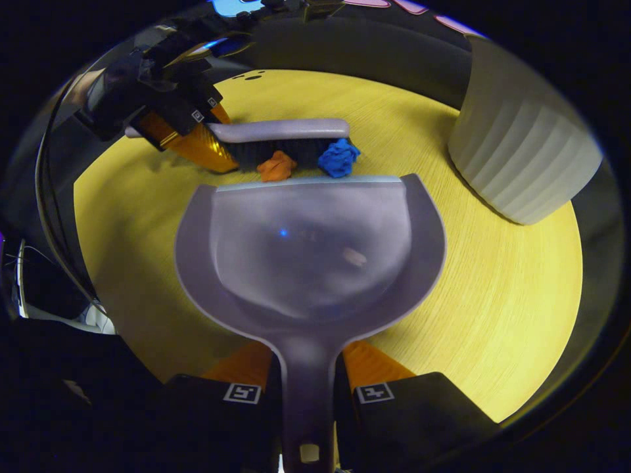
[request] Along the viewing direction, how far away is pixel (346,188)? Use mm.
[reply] 178 mm.
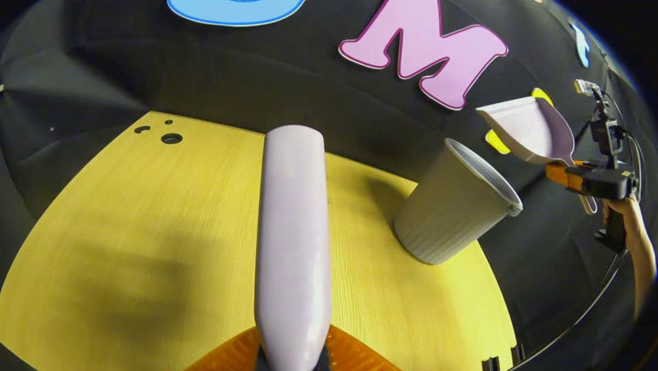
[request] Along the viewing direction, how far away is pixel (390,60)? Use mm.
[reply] 511 mm.
